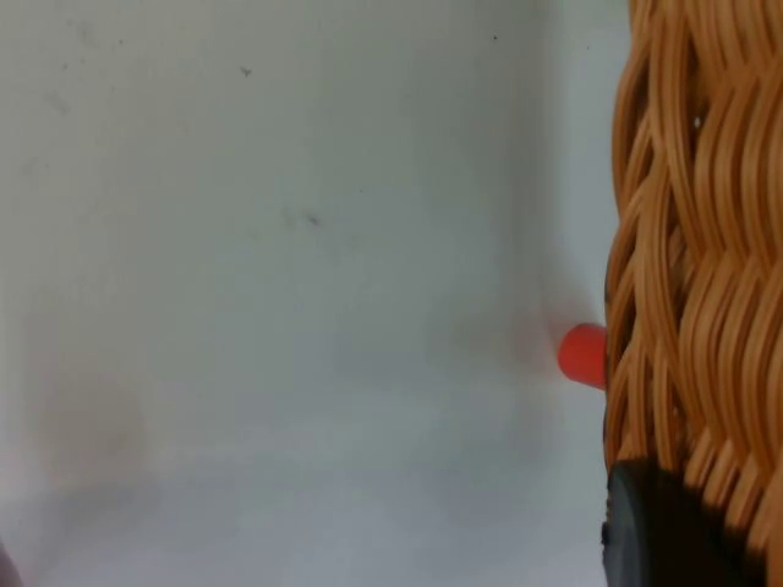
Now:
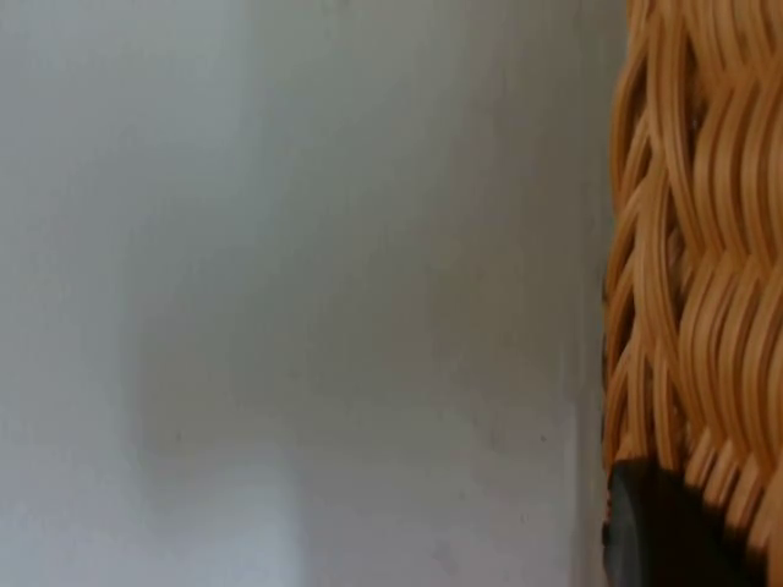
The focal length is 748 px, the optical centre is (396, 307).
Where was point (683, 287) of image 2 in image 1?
moved
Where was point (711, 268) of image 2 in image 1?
moved
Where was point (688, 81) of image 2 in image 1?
moved
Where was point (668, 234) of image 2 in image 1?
moved
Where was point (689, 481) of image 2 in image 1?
on the gripper
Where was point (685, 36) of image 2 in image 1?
moved
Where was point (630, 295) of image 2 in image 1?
on the gripper
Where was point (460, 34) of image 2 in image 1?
out of view
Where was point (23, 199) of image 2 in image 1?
out of view
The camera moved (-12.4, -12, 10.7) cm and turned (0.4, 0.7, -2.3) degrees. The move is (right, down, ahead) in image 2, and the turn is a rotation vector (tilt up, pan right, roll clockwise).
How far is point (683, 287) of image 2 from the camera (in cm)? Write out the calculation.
Match in image 1: it moved, so can't triangulate
Depth ~ 10.3 cm
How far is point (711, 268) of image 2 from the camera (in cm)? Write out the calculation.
Match in image 1: it moved, so can't triangulate
Depth ~ 9.6 cm
